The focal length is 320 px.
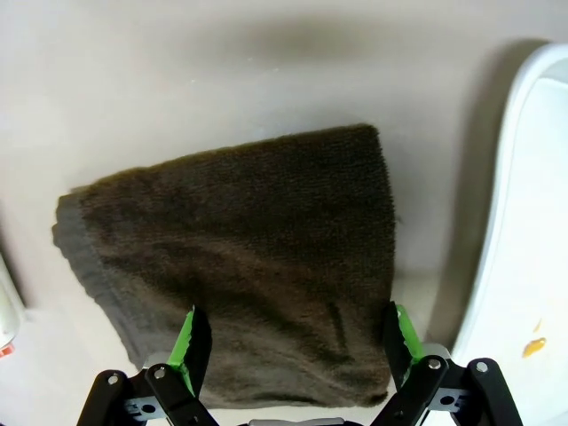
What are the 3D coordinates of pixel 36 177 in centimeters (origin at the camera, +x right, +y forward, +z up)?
(-13.8, 14.3, 2.4)

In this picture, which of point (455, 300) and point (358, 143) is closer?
point (358, 143)

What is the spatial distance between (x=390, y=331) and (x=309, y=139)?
0.083 m

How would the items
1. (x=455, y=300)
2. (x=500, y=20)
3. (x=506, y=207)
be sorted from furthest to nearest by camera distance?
(x=455, y=300), (x=506, y=207), (x=500, y=20)

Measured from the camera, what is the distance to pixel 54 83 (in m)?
0.123

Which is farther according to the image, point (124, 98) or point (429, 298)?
point (429, 298)

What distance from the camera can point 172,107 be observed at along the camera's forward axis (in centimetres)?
12.8

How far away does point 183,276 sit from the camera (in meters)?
0.147

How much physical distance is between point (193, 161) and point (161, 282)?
6.1 centimetres

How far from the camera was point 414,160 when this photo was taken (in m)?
0.130

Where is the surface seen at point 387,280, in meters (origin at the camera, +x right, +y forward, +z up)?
(0.048, 0.143, -0.028)

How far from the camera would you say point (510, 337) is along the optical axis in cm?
16.4

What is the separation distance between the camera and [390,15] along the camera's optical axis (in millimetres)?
108

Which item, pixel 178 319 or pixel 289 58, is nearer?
pixel 289 58

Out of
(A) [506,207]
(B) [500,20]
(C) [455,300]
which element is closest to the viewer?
(B) [500,20]

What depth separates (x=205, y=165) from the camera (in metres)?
0.131

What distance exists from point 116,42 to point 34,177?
0.297ft

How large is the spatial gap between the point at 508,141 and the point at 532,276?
0.099 m

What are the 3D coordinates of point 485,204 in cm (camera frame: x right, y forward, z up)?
(9.6, 13.5, 0.7)

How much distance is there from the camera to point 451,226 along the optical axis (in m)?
0.140

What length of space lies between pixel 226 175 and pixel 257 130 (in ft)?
0.073

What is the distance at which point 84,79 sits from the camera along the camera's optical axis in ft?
0.403

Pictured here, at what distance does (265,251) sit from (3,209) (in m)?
0.176
